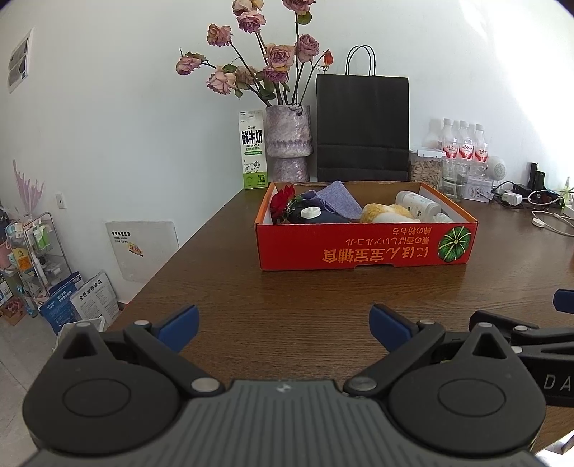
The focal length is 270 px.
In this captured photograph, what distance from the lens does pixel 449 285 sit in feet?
1.03

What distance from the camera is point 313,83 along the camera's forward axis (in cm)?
70.3

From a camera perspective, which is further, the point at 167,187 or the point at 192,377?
the point at 167,187

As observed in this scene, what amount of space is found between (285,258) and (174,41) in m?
0.90

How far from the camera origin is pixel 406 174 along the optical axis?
675mm

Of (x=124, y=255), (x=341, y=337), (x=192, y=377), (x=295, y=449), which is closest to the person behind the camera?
(x=295, y=449)

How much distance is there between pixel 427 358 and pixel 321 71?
0.82 m

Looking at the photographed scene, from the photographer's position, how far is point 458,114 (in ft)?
2.16

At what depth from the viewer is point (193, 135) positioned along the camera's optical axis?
2.798 ft

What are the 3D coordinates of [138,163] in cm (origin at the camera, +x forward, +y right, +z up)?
(93.5, -58.9, 31.0)

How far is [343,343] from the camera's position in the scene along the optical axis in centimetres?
25.2

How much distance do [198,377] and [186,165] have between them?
96.0cm

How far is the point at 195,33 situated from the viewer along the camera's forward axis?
68.3 centimetres

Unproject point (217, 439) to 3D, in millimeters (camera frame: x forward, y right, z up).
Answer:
(40, -13, -38)

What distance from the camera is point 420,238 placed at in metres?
0.34

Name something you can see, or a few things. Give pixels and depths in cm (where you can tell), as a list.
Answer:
- white bottle [416,205]: 43.2 cm
- purple cloth [339,203]
- brown wooden table [287,298]: 32.4 cm
- milk carton [253,151]: 74.8 cm
- white cap [310,214]: 37.8 cm
- red cardboard box [362,248]: 34.9 cm

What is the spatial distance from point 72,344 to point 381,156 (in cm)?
74.5

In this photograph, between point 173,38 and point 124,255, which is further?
point 124,255
